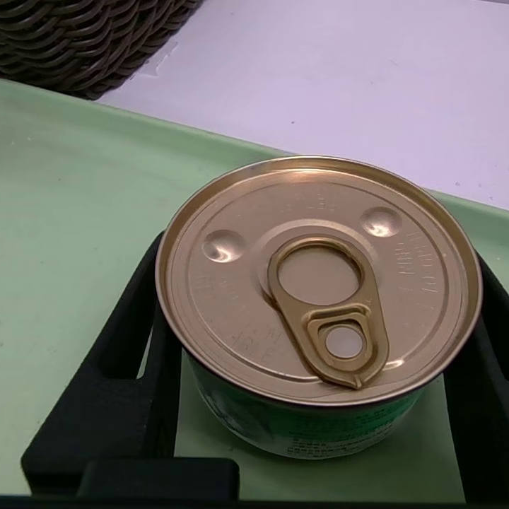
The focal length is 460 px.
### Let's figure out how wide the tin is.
6.6 centimetres

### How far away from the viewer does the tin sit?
9.9 centimetres

